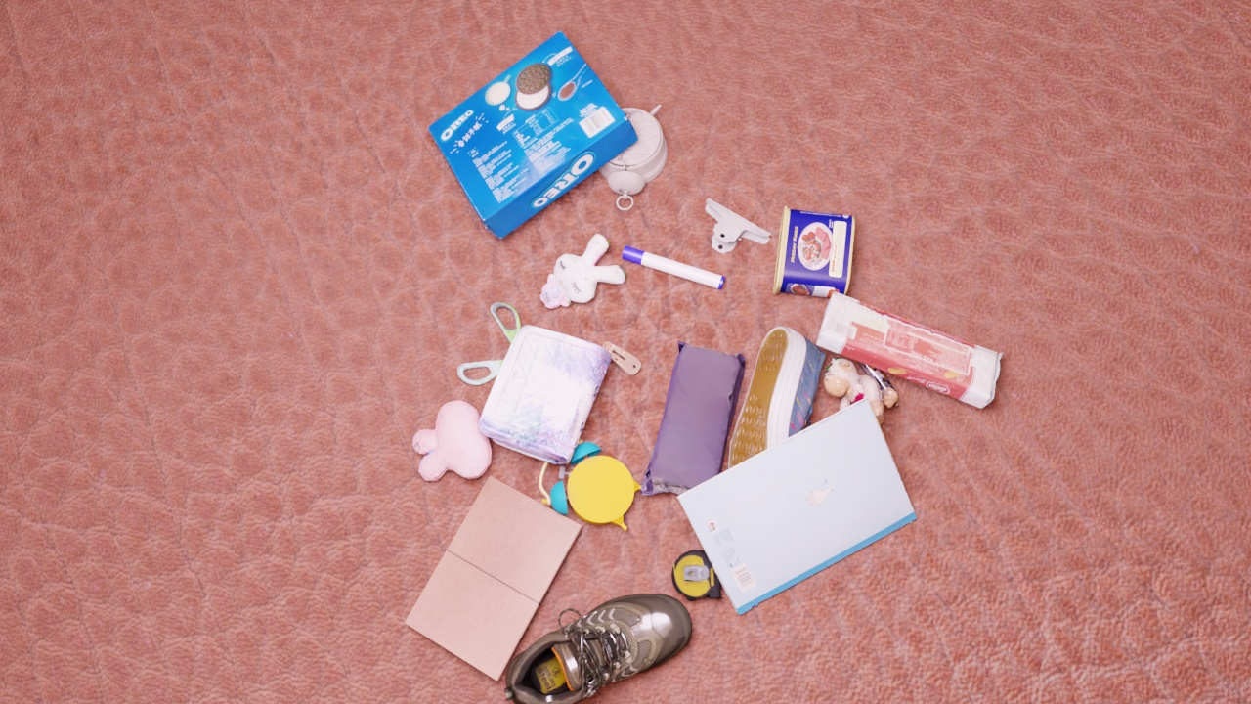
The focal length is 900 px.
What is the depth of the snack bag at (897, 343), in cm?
112.9
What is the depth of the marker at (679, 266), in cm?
121.5
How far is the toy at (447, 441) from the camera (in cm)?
116.6
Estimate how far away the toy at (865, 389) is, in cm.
112.1
